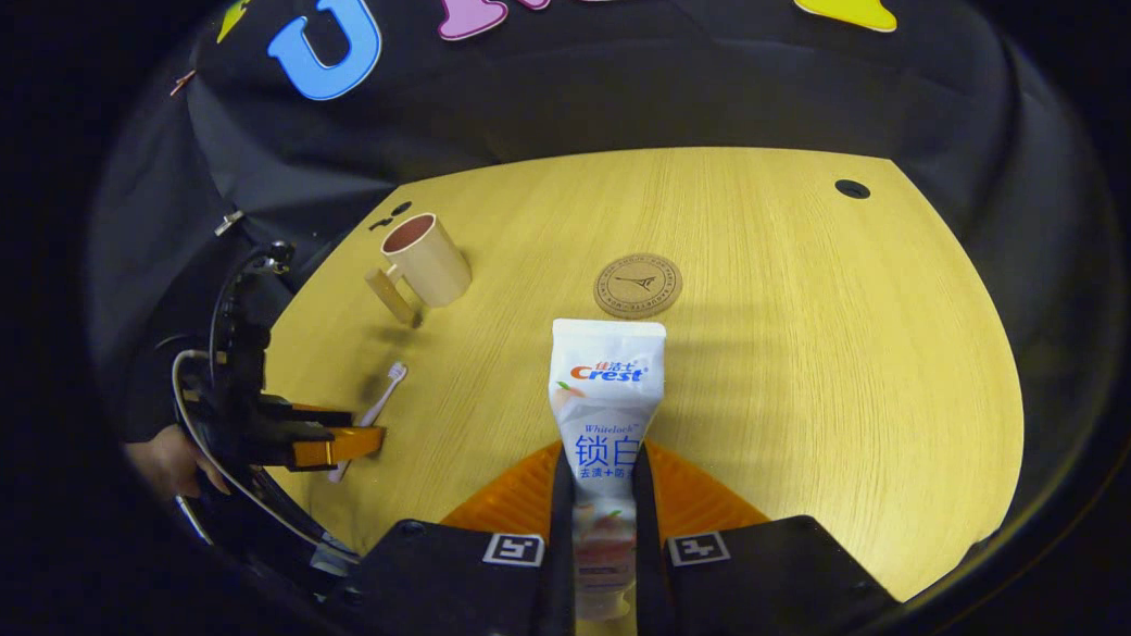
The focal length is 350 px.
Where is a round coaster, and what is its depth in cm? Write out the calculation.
Location: (638, 281)
Opposite edges: (594, 294), (679, 277)
Apparent span = sqrt((679 - 594)^2 + (294 - 277)^2) = 87 px
True span: about 8.9 cm
Depth = focal length * true span / apparent span = 350 * 8.9 / 87 = 35.8 cm
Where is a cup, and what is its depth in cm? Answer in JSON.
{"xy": [426, 259], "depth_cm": 35.6}
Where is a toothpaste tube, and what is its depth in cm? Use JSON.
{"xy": [610, 353], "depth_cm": 12.9}
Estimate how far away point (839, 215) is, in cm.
34.8
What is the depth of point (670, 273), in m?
0.350
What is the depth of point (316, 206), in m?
0.741
